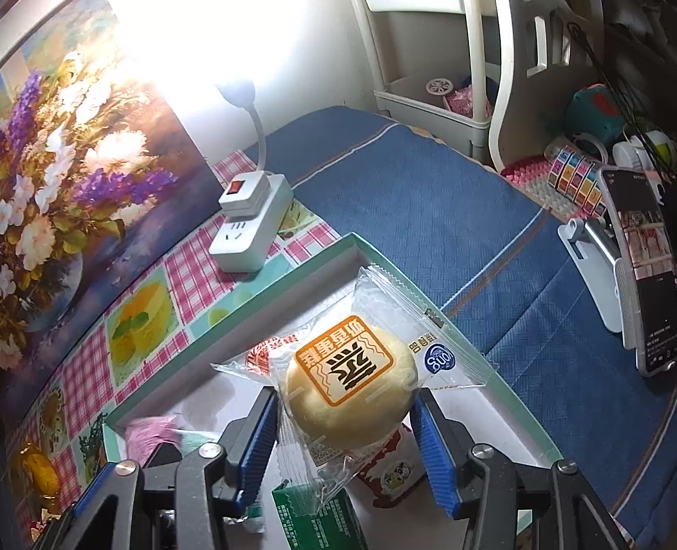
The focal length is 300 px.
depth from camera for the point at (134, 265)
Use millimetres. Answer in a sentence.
Relative to the camera, the point at (134, 265) sits at a depth of 326 mm.

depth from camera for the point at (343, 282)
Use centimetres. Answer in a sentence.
The depth of the point at (343, 282) is 24.3 cm.

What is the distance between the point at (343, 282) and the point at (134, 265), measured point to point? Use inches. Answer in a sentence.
From the point at (343, 282) to the point at (134, 265) it is 11.1 in.

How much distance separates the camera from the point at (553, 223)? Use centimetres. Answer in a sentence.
The point at (553, 223) sits 23.4 cm from the camera.

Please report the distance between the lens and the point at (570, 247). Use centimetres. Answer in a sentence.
The camera is separated from the point at (570, 247) by 21.1 cm.

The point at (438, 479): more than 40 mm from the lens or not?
yes

